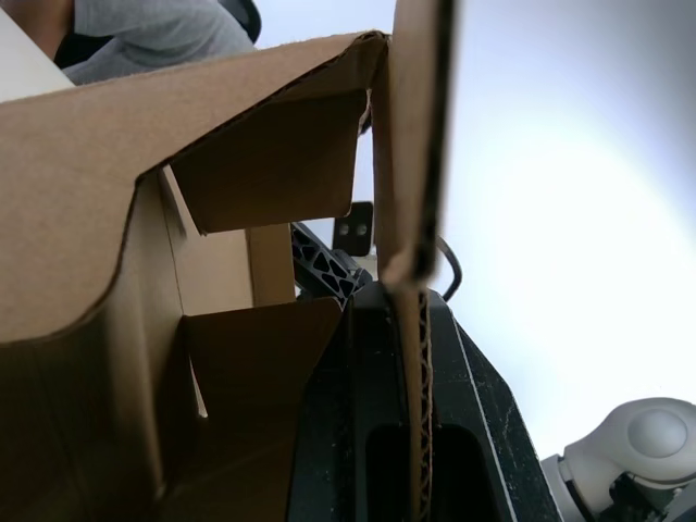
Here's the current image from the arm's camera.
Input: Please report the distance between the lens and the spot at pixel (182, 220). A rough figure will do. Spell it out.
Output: One hundred twenty-seven millimetres
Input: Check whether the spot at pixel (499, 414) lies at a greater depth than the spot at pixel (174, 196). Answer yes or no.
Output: No
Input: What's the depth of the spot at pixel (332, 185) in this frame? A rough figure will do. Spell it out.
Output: One hundred nineteen millimetres
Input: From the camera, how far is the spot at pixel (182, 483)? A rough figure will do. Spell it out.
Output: Ninety-three millimetres
